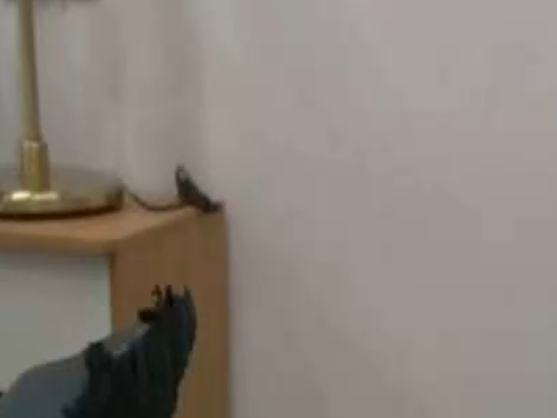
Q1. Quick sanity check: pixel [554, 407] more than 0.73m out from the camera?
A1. Yes

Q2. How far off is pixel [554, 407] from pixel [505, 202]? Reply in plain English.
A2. About 0.268m apart.

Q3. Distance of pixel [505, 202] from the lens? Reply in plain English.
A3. 1.024m.

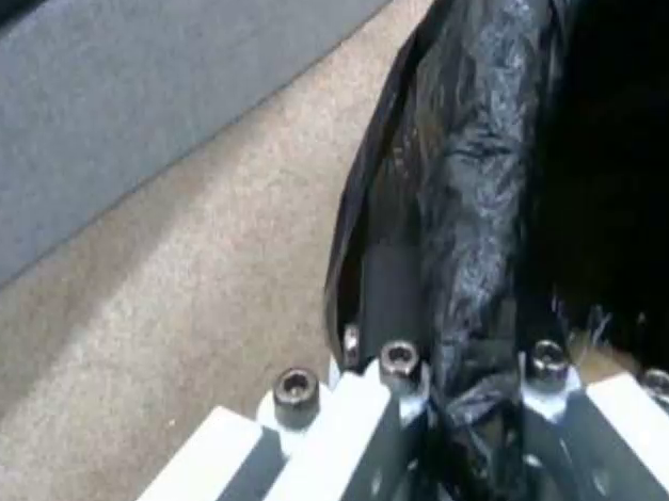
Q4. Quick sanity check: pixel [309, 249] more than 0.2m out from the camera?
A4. Yes

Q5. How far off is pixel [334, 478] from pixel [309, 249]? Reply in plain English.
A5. About 0.452m apart.

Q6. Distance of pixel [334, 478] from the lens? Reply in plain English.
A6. 0.072m.

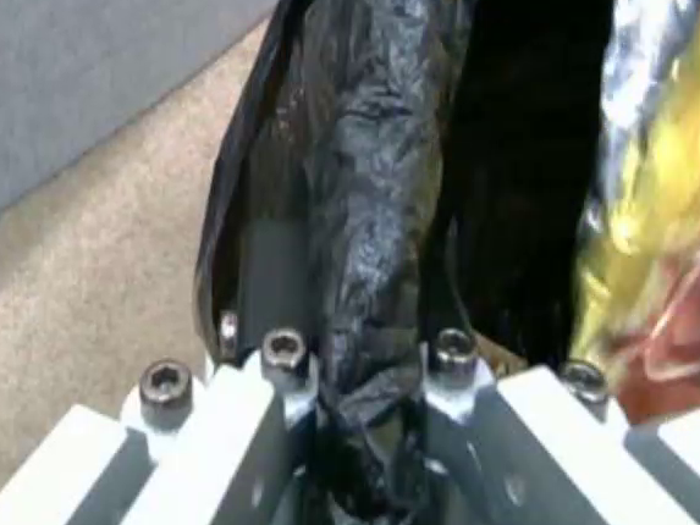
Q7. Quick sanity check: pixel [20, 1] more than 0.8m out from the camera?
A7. No

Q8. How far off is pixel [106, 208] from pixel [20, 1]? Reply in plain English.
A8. About 0.158m apart.

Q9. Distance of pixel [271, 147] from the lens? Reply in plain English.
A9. 0.139m.

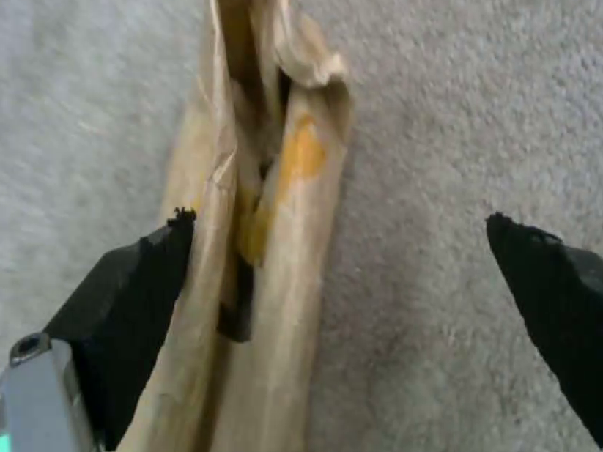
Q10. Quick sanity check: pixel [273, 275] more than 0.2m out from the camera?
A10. No

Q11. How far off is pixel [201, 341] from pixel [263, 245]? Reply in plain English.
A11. About 0.031m apart.

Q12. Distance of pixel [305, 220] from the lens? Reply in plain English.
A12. 0.117m.

